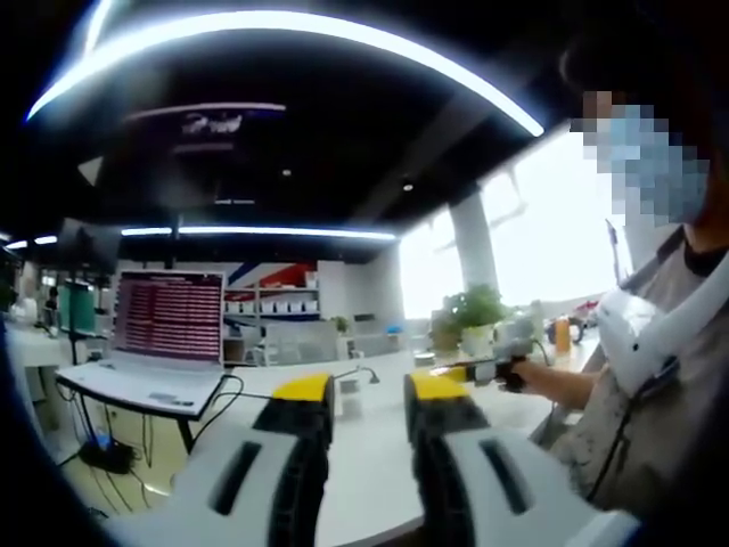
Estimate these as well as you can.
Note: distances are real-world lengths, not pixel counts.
measured distance pixel (x=387, y=86) to pixel (x=218, y=177): 191 cm.
camera-to-pixel (x=484, y=129) distance: 210 cm.
farther of pixel (x=373, y=242) and pixel (x=218, y=177): Pixel (x=373, y=242).
depth of pixel (x=333, y=298): 557 cm.
pixel (x=368, y=446) depth from viewpoint: 33 cm.
pixel (x=463, y=139) camera distance: 230 cm.
pixel (x=463, y=139) / pixel (x=368, y=446) distance: 290 cm.
lens-to-pixel (x=387, y=86) distance: 163 cm.
